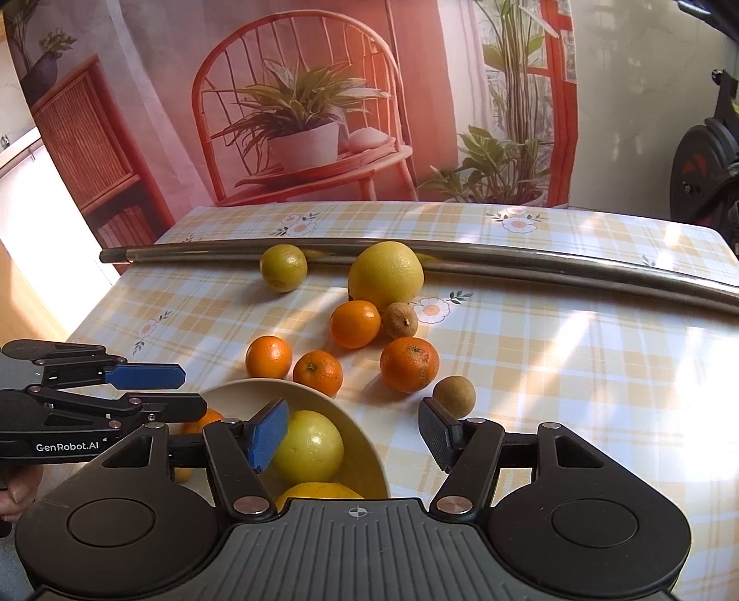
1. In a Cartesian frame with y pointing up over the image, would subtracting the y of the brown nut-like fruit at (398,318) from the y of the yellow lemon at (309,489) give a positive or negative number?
negative
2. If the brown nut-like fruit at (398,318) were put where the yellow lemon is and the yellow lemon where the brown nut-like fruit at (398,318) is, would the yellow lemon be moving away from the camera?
yes
